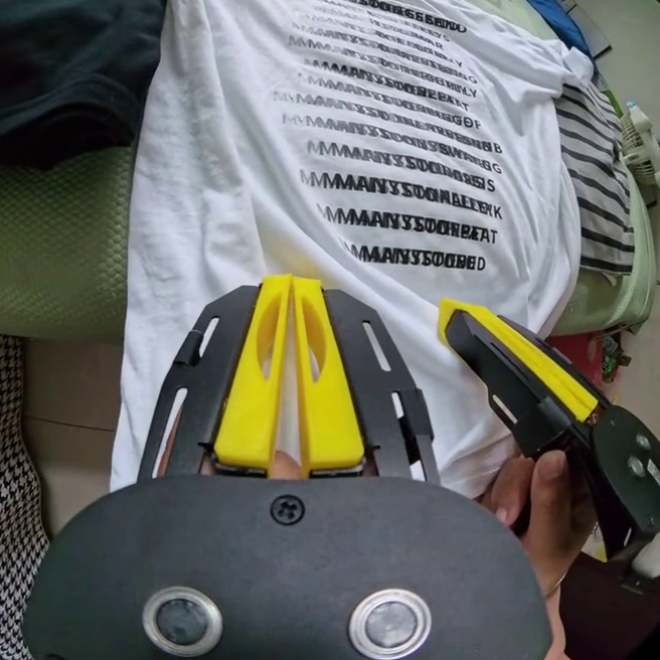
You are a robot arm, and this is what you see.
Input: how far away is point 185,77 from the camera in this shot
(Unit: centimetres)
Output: 17.1 cm
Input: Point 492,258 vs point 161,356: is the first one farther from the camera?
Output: yes
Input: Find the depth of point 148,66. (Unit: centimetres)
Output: 12.6 cm
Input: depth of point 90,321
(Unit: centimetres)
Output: 22.1 cm
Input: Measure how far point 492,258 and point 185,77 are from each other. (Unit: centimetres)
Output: 38.0 cm
